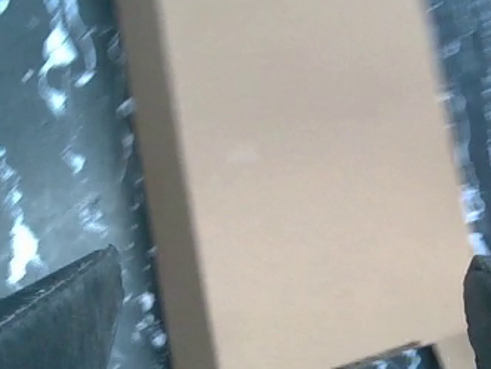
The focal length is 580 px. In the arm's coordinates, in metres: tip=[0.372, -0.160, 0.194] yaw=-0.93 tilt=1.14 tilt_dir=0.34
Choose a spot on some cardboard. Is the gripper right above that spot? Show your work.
Cardboard: at (296, 140)
Going straight down, the gripper lands at: (105, 283)
Gap right in the image: about 0.078 m
Gap up in the image: about 0.074 m
Image right, in the arm's axes = (cos(yaw), sin(yaw)) = (cos(-0.93), sin(-0.93)) = (0.598, -0.802)
Image up, in the arm's axes = (-sin(yaw), cos(yaw)) = (0.802, 0.598)
Move = gap right * image right + gap up * image up = 0.078 * (0.598, -0.802) + 0.074 * (0.802, 0.598) = (0.106, -0.018) m
New position = tip + move = (0.372, -0.160) + (0.106, -0.018) = (0.478, -0.178) m
Distance to move = sqrt(0.106^2 + (-0.018)^2) = 0.108 m
Lined up (within 0.02 m)? 0.108 >= 0.02, so no
